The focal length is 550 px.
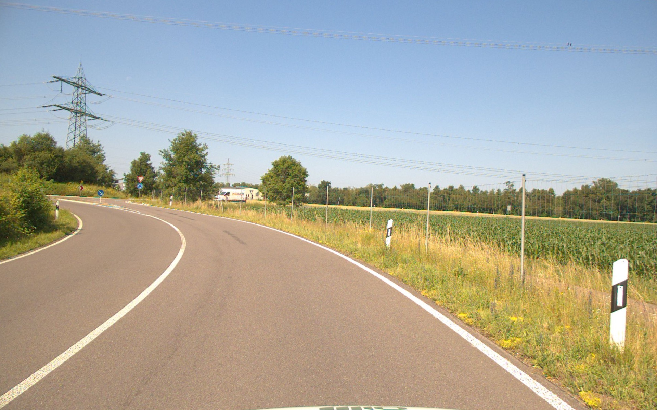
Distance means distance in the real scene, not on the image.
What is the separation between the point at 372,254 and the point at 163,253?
602cm

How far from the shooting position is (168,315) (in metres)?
7.50

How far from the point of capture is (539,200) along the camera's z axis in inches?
337

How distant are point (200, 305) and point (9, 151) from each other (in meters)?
73.7

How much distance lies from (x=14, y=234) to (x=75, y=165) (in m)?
60.5

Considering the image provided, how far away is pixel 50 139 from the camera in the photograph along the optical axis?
70.8 m

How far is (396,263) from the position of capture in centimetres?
1255

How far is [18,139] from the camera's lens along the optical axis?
68552 millimetres

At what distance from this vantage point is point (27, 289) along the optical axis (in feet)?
32.6

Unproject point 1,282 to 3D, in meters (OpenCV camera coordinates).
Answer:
(-6.49, 1.51, 10.79)

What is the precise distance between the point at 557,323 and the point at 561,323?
72mm

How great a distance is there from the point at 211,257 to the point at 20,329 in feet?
26.2

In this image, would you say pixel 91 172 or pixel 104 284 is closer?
pixel 104 284

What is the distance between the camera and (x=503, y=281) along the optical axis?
9610 mm

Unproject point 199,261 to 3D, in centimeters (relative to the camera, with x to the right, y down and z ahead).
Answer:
(-335, 144, 1378)

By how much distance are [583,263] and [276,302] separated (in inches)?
478

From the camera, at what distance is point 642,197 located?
606cm

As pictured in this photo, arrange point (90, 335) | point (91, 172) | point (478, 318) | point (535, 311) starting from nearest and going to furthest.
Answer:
point (90, 335) < point (478, 318) < point (535, 311) < point (91, 172)

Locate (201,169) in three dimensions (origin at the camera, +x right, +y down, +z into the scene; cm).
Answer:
(-1690, -388, 7045)

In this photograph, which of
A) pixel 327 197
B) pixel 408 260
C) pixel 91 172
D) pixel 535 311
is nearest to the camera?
pixel 535 311

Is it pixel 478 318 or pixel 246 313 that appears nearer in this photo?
pixel 478 318

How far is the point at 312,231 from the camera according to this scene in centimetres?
2374
